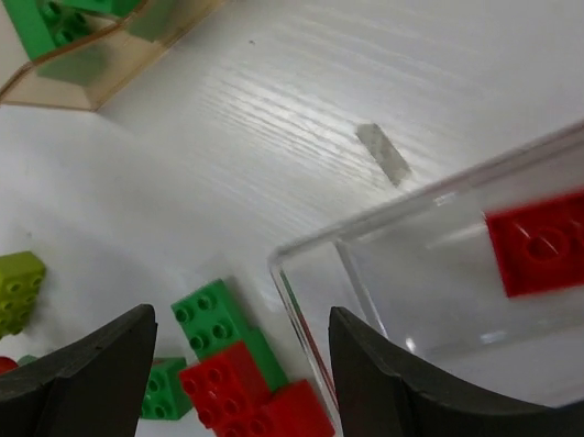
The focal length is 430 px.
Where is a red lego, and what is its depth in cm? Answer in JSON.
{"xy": [544, 241], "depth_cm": 14.6}
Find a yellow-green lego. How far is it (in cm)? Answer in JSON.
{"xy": [11, 279], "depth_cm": 27.2}
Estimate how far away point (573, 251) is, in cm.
14.3
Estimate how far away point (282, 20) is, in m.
0.192
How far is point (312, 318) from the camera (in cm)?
21.5
